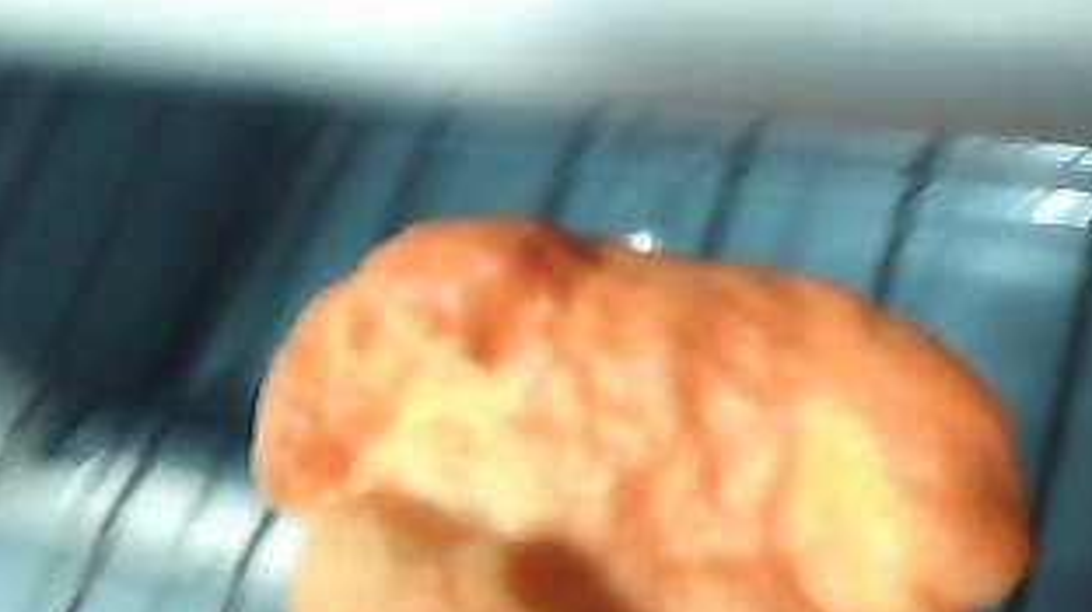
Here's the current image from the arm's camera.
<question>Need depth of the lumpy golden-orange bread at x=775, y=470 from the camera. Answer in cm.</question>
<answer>9.4 centimetres.</answer>
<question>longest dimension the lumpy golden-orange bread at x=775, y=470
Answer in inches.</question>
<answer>Roughly 1.8 inches at its longest.</answer>
